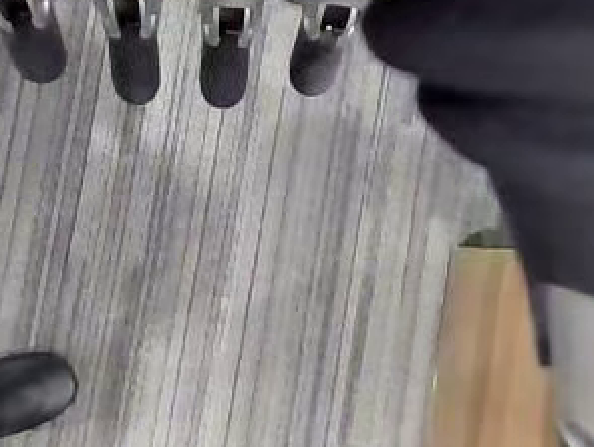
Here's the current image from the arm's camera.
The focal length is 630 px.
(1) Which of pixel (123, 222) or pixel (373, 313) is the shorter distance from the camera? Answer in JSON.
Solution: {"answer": "pixel (123, 222)"}
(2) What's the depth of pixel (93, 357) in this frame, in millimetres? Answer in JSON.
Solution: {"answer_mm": 589}
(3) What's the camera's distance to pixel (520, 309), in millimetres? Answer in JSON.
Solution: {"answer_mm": 668}
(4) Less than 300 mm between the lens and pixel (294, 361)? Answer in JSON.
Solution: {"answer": false}
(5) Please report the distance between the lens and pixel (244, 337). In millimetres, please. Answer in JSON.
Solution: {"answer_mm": 639}
